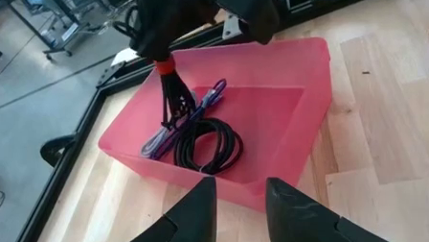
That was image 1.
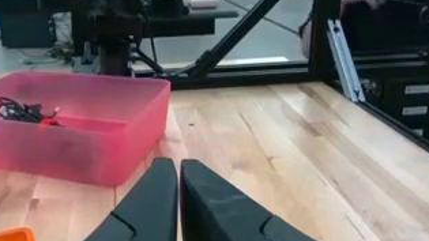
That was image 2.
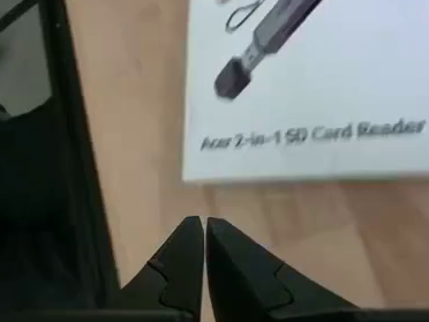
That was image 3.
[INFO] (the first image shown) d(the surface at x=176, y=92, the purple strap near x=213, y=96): 81 millimetres
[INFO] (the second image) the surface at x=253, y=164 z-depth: 502 millimetres
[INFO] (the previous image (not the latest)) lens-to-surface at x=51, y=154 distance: 452 millimetres
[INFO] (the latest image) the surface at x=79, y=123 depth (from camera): 187 millimetres
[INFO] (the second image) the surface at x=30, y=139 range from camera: 449 millimetres
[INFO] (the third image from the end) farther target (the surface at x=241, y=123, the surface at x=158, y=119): the surface at x=158, y=119
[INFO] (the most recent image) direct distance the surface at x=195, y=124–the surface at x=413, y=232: 85 millimetres
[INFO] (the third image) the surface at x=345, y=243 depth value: 128 millimetres
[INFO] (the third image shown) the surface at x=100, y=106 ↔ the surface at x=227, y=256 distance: 128 millimetres
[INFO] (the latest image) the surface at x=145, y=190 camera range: 163 millimetres
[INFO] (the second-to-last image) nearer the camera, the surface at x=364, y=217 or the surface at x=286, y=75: the surface at x=364, y=217
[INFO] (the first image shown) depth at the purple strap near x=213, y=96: 430 millimetres
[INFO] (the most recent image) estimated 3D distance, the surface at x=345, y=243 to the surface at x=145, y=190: 82 millimetres
